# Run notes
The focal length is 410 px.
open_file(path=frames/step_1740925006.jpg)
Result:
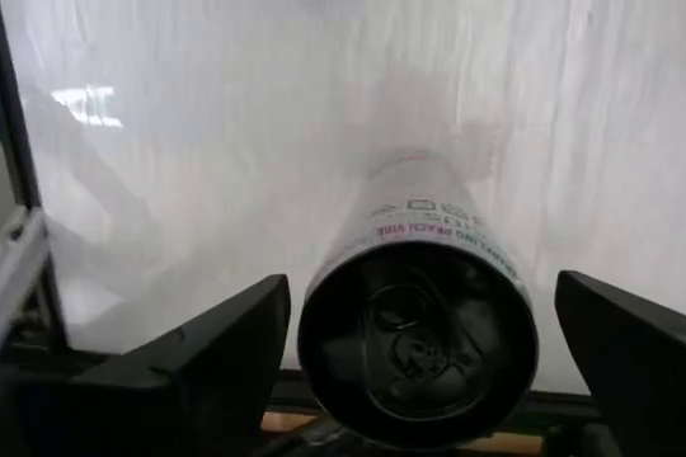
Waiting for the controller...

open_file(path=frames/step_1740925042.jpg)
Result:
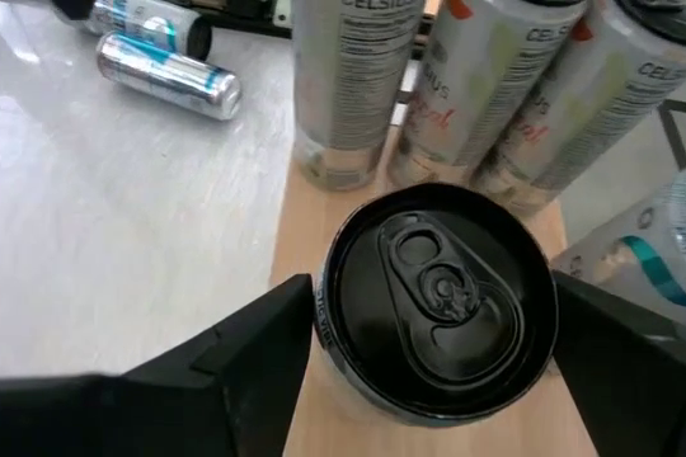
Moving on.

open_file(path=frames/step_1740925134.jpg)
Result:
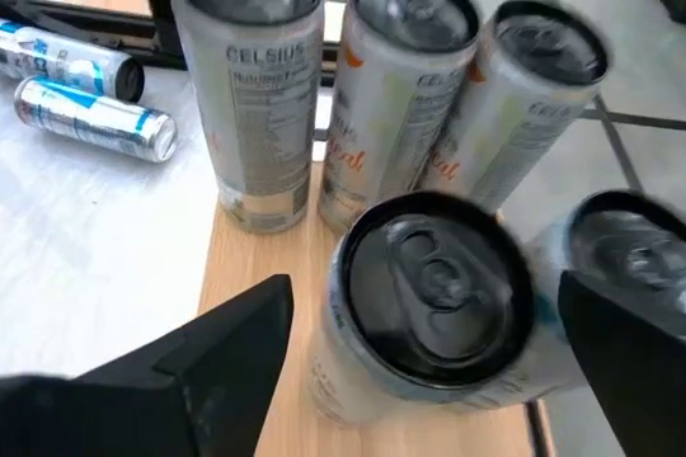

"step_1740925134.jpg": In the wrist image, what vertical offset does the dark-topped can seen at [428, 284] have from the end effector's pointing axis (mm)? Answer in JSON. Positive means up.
{"up_mm": 4}

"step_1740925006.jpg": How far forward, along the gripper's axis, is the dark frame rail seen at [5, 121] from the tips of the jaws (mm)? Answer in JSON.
{"answer_mm": 154}

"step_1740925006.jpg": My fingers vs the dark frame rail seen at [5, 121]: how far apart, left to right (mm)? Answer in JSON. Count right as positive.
{"right_mm": -237}

